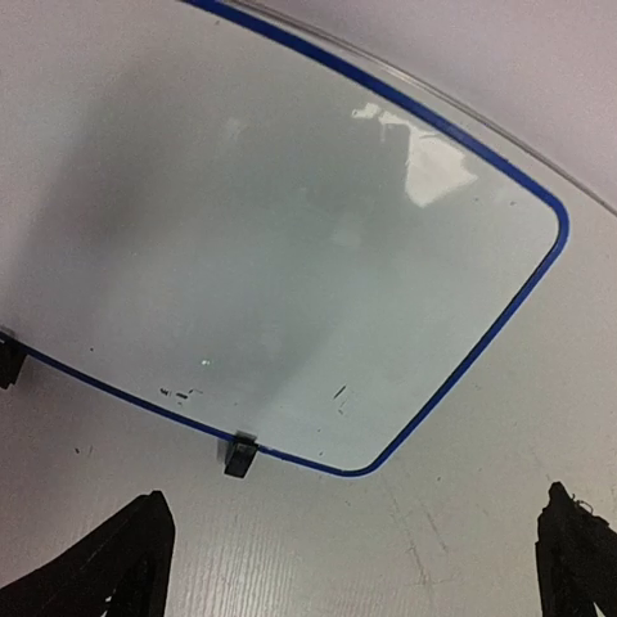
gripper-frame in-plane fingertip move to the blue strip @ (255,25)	left: 40 mm, then up: 121 mm
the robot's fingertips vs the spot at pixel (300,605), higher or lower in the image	higher
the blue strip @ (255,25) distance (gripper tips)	169 mm
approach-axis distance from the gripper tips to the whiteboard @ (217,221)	116 mm
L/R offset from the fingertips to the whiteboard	left: 61 mm
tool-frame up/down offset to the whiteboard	up: 40 mm
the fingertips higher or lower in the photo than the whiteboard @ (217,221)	lower
